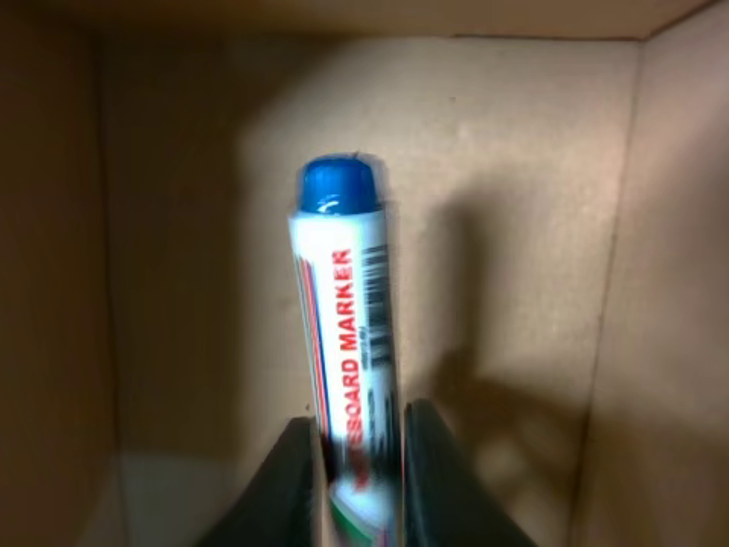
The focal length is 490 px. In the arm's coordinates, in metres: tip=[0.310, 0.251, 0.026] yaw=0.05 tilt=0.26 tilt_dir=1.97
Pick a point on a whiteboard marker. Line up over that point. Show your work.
Whiteboard marker: at (347, 328)
Where the gripper would land: (353, 452)
Gap right in the picture ≈ 0.000 m
Gap up in the picture ≈ 0.029 m
Picture right, in the arm's axes = (cos(yaw), sin(yaw)) = (cos(0.05), sin(0.05)) = (0.999, 0.050)
Picture up, in the arm's axes = (-sin(yaw), cos(yaw)) = (-0.050, 0.999)
Move = gap right * picture right + gap up * picture up = 0.000 * (0.999, 0.050) + 0.029 * (-0.050, 0.999) = (-0.001, 0.029) m
New position = tip + move = (0.310, 0.251) + (-0.001, 0.029) = (0.309, 0.280) m
Length of the move = sqrt((-0.001)^2 + 0.029^2) = 0.029 m
Lined up to begin with (within 0.02 m)? 0.029 >= 0.02, so no
